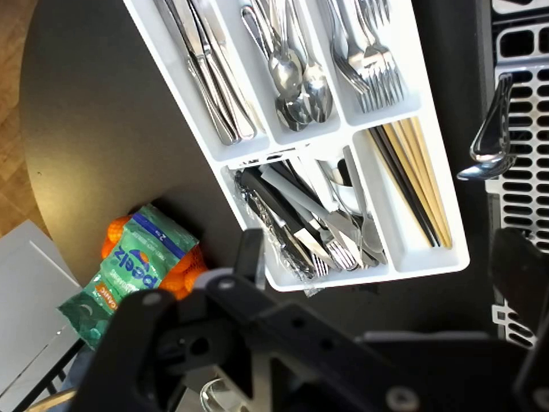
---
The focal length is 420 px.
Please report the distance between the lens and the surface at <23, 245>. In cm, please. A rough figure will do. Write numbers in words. One hundred eighty-two centimetres.
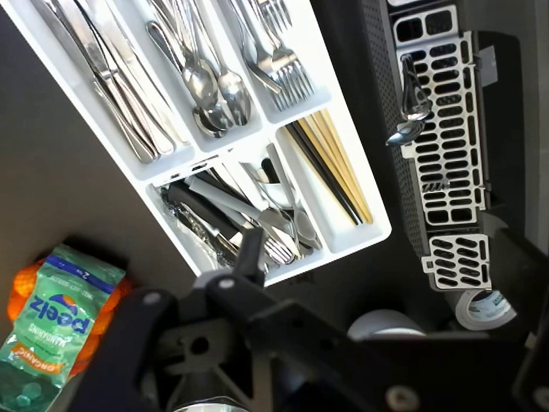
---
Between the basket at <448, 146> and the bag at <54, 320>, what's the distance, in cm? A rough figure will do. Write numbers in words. Fifty-five centimetres.
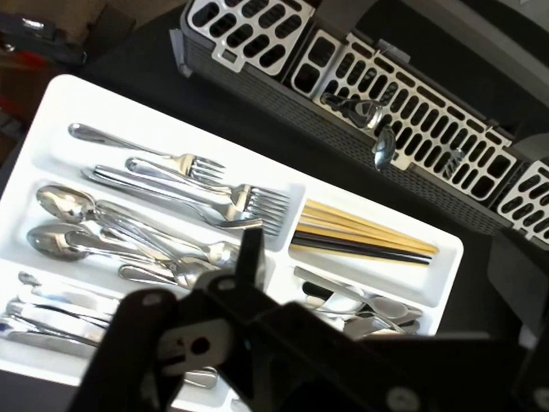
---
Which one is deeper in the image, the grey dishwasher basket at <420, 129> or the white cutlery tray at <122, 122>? The white cutlery tray.
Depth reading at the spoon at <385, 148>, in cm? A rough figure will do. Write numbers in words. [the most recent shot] Thirty-six centimetres.
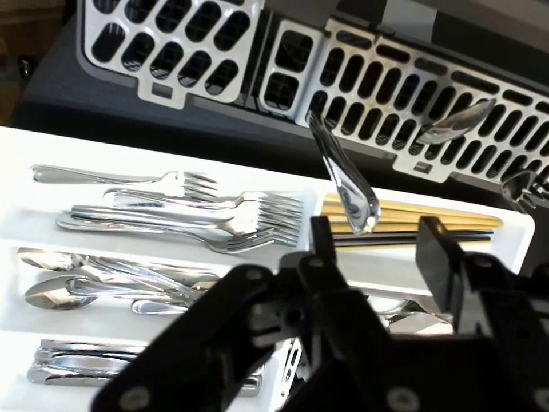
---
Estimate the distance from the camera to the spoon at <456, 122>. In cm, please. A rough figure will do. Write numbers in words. Twenty-five centimetres.
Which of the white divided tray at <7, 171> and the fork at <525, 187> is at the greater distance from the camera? The white divided tray.
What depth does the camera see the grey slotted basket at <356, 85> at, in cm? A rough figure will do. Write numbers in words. Twenty-five centimetres.
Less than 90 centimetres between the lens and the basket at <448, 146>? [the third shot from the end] Yes.
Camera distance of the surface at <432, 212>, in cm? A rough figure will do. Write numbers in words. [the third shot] Fifty-five centimetres.
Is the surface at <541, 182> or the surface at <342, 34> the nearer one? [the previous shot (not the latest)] The surface at <342, 34>.
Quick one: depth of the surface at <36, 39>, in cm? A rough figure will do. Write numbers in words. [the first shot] Fifty-nine centimetres.
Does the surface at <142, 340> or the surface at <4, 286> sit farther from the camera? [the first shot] The surface at <4, 286>.
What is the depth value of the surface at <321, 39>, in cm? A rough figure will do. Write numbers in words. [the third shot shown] Thirty-seven centimetres.
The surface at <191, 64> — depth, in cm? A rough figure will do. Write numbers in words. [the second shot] Fifty centimetres.
